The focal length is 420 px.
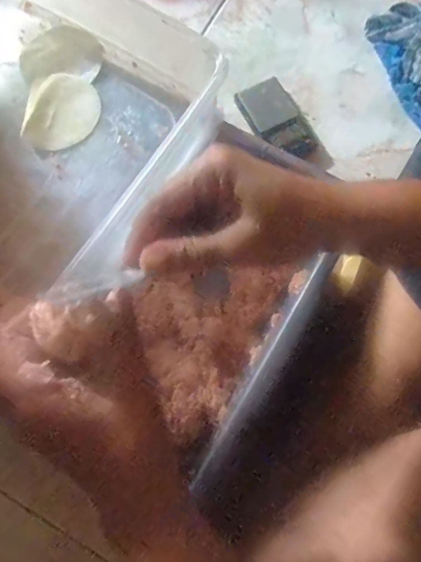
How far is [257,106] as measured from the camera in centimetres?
50.6

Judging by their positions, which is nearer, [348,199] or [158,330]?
[348,199]

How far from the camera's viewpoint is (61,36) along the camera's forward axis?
399mm

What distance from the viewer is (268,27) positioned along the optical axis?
552mm

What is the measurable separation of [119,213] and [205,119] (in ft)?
0.37

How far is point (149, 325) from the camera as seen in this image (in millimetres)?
375

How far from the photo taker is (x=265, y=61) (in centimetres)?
53.6

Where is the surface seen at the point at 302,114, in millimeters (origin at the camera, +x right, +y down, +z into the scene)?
(115, -209, 523)

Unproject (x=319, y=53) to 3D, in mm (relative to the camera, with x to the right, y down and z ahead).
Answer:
(139, -291, 536)

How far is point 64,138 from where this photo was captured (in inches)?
14.46

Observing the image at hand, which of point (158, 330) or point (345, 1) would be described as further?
point (345, 1)

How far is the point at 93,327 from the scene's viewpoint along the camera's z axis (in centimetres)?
20.2

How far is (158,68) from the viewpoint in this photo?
38.6 cm

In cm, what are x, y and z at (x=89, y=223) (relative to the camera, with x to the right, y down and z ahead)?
(-10.3, -4.8, 35.3)

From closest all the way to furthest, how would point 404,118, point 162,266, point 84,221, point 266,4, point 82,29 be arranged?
point 162,266
point 84,221
point 82,29
point 404,118
point 266,4

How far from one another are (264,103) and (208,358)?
0.32 metres

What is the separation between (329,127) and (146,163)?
10.61 inches

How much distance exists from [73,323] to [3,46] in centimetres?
34.0

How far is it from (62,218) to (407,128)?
16.44 inches

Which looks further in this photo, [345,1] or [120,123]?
[345,1]

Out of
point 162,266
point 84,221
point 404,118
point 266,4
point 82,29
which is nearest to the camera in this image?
point 162,266

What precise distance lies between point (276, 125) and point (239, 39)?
0.15 m

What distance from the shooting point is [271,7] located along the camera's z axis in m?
0.56
